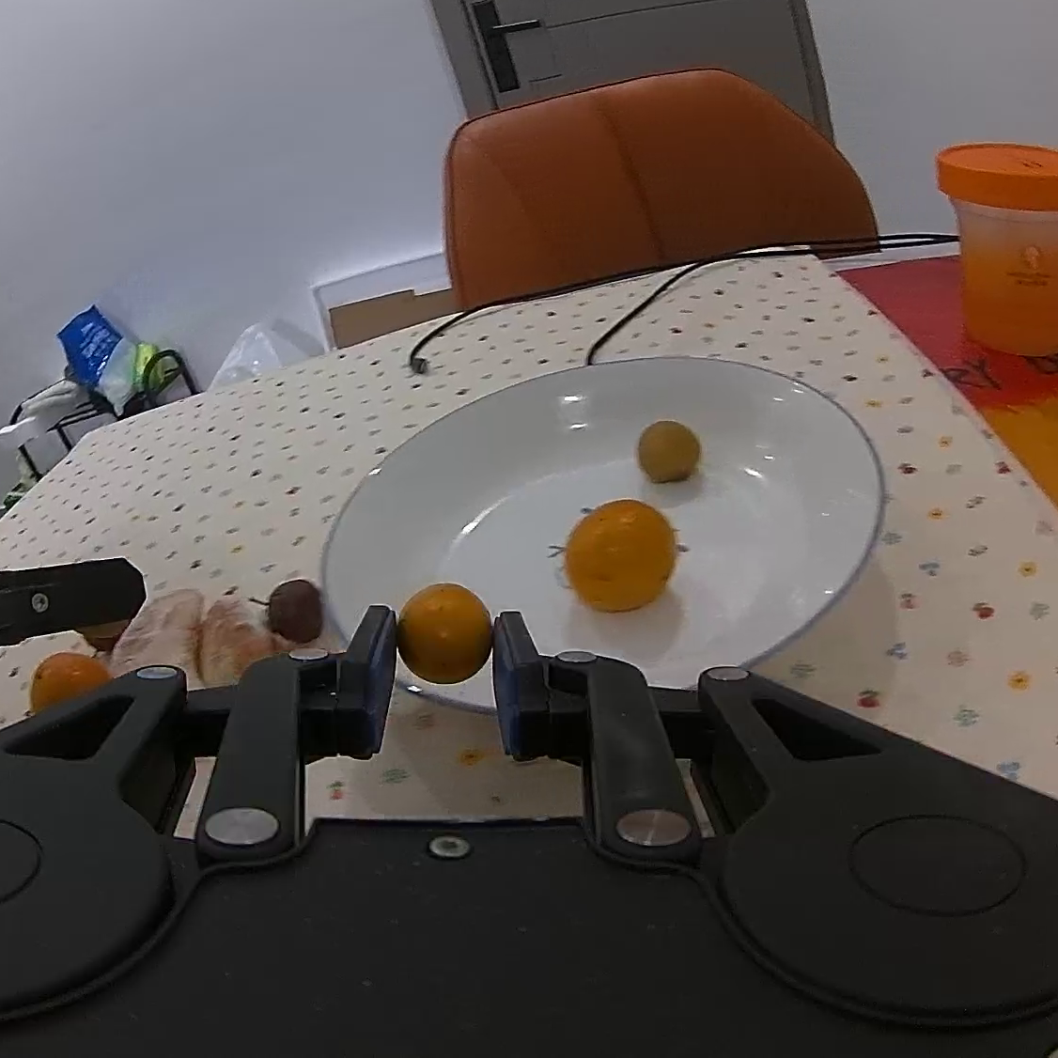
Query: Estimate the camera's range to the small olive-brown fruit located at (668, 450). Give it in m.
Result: Looks like 0.279 m.
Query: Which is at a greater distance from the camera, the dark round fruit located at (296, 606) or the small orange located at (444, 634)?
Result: I'd go with the dark round fruit.
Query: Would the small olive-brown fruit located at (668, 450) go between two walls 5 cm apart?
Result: yes
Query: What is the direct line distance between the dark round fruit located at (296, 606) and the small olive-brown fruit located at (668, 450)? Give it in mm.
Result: It comes to 164 mm.
